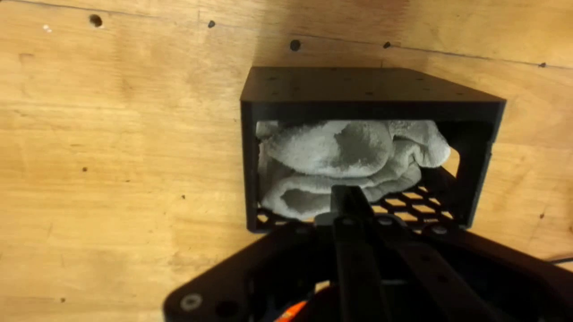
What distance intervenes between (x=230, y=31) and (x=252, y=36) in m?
0.018

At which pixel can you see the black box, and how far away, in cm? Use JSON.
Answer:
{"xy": [372, 108], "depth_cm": 16.7}

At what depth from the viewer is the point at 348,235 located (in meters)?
0.118

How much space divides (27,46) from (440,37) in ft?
1.116

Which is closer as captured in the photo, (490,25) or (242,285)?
(242,285)

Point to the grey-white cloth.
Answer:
[331,150]

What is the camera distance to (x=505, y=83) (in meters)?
0.299

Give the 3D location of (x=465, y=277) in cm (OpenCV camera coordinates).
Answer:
(5.8, 3.7, 10.6)

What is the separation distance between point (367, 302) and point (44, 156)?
33.4cm

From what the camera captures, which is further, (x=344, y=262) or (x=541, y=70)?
(x=541, y=70)

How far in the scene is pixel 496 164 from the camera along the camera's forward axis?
33.1 cm

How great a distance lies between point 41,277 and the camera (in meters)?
0.358

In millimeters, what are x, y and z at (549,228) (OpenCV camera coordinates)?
(293, 74, 367)

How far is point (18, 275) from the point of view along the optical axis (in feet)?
1.163

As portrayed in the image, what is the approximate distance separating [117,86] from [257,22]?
131 mm

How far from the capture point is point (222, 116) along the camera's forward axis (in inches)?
11.68

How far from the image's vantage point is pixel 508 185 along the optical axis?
0.342 m

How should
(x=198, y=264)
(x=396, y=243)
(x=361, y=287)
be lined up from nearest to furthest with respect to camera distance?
(x=361, y=287) → (x=396, y=243) → (x=198, y=264)

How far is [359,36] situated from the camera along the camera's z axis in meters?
0.276
